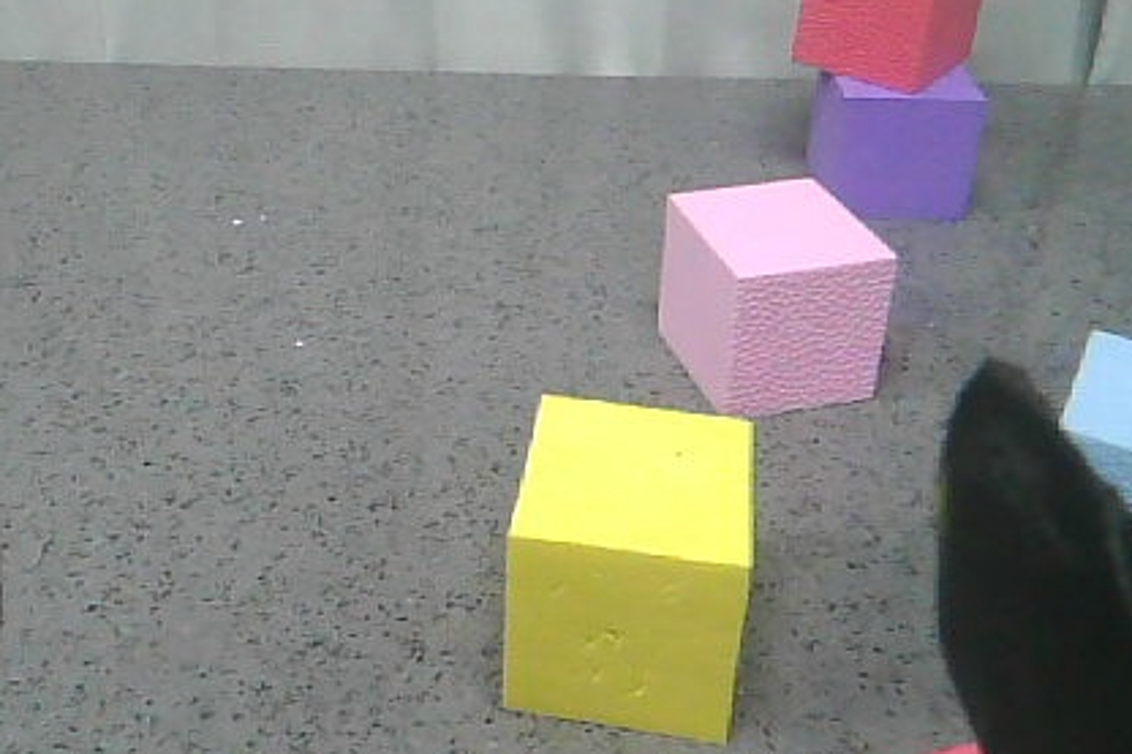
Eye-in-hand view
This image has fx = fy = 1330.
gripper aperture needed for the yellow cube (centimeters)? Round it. 6 centimetres
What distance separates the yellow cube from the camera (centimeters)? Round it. 33 centimetres
